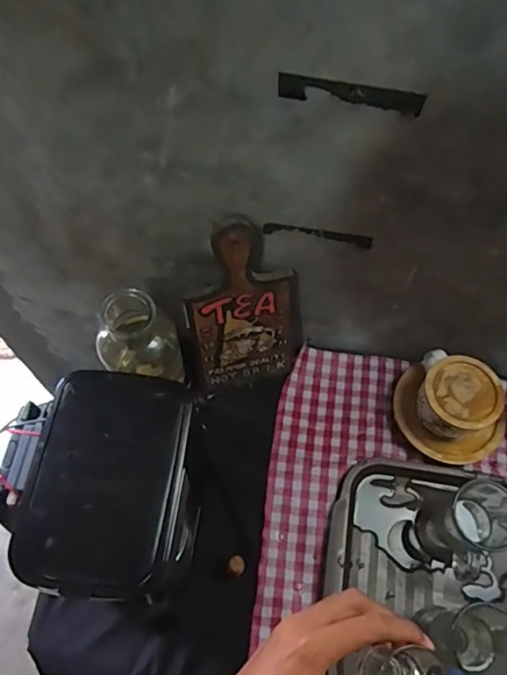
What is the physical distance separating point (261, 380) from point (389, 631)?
485 millimetres

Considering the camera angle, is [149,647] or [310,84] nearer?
[310,84]

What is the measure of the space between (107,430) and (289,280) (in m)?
0.300

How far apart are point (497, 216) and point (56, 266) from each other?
1.940 feet

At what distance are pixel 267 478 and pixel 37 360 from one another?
554 mm

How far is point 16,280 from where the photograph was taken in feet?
2.677

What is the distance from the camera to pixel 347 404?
30.68 inches

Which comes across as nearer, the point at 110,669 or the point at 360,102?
the point at 360,102

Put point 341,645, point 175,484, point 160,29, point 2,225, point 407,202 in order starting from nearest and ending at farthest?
point 341,645 → point 160,29 → point 175,484 → point 407,202 → point 2,225

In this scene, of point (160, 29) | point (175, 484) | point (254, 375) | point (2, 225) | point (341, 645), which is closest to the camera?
point (341, 645)

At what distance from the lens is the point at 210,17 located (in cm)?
39.3

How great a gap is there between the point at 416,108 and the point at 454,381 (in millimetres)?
376

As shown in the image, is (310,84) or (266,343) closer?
(310,84)

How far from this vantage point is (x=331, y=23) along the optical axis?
0.380 m

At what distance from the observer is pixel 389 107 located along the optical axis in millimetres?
433

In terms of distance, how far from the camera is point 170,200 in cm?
58.3

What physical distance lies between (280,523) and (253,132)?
1.614ft

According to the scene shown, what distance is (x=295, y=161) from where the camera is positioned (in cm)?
50.5

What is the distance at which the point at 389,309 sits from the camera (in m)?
0.712

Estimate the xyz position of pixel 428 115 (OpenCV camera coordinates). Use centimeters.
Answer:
(14.6, -18.6, 43.5)

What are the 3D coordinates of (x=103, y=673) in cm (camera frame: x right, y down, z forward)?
(-17.7, 39.8, 61.0)

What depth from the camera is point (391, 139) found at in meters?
0.462

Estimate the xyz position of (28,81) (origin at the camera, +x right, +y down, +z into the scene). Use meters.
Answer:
(-0.201, -0.229, 0.466)
